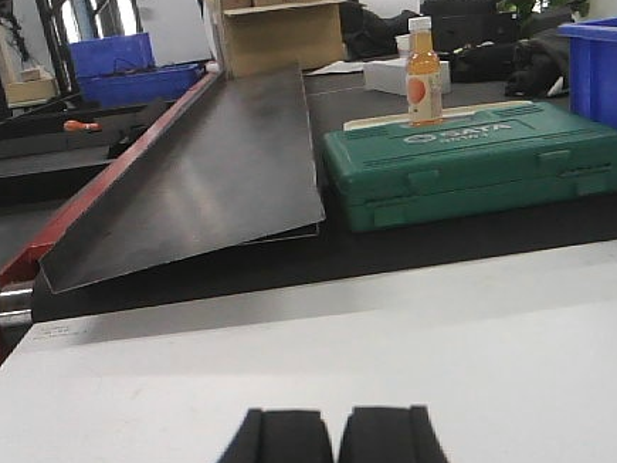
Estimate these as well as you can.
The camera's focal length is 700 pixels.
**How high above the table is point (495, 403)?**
0.0 centimetres

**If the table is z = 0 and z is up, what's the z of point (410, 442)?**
24.4 centimetres

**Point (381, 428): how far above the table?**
24.5 centimetres

